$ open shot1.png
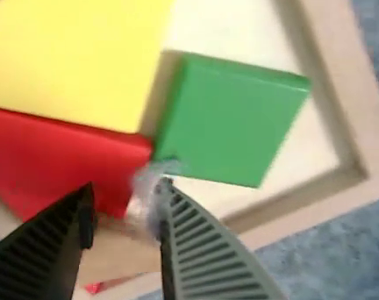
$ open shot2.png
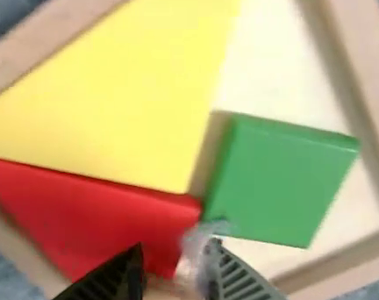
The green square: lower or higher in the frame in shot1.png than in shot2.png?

higher

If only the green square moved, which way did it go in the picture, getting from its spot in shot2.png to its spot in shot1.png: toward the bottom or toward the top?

toward the top

